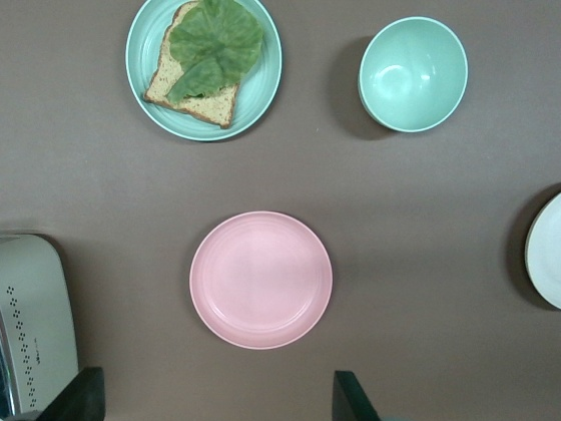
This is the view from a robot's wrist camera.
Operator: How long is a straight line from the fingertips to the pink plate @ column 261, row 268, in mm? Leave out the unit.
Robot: 395
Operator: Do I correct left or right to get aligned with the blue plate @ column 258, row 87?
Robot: right
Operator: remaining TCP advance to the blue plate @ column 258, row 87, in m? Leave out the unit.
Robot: 0.368
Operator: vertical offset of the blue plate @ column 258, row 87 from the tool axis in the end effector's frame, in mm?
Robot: 238 up
